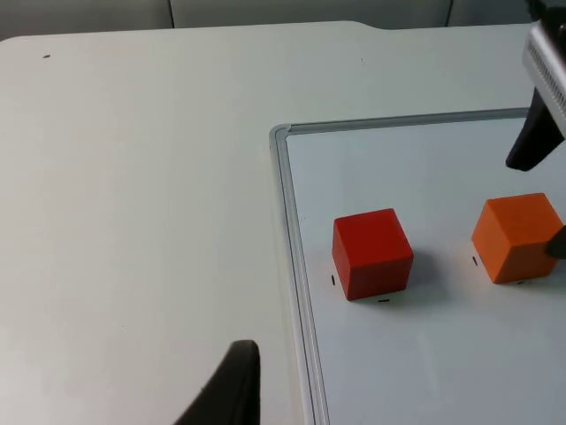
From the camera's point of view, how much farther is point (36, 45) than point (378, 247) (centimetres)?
about 29.7 cm
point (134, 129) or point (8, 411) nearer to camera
point (8, 411)
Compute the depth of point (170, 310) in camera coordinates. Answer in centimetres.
about 43.7 cm
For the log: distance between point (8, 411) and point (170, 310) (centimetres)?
about 13.1 cm
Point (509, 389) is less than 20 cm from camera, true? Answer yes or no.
no
